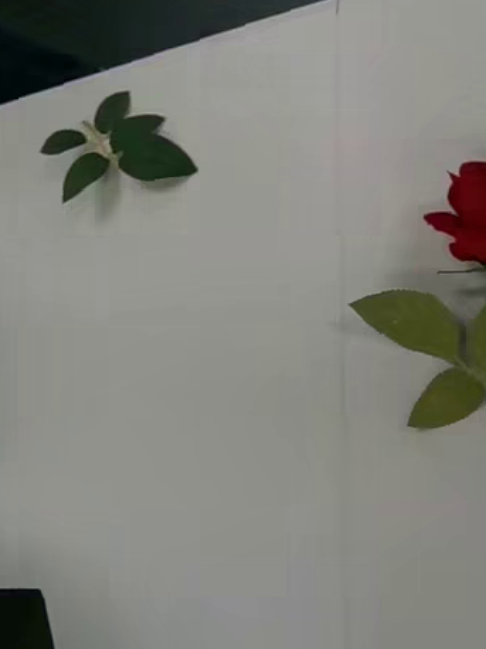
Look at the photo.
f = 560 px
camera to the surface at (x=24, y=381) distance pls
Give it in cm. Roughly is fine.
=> Roughly 55 cm
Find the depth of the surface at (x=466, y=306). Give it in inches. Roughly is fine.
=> Roughly 14 in
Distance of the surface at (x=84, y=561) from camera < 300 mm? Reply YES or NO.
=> NO
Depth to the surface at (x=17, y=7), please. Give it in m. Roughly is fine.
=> Roughly 1.74 m
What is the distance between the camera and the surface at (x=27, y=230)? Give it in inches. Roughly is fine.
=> Roughly 22 in
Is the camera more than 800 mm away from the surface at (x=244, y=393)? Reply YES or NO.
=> NO
